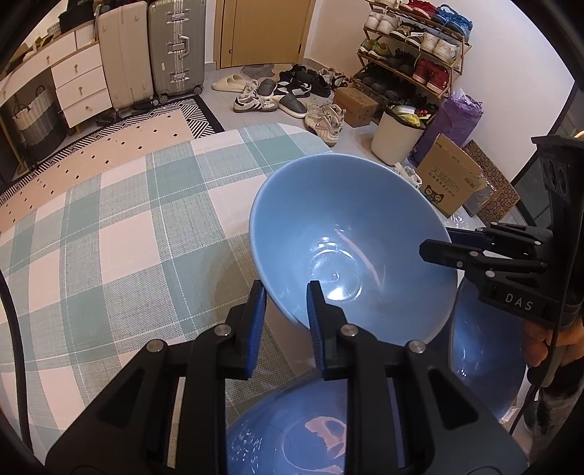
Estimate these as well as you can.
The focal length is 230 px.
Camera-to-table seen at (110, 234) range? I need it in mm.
200mm
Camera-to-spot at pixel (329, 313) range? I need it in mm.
89mm
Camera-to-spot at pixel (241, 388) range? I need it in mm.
150mm
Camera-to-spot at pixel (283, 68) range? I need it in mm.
1755mm
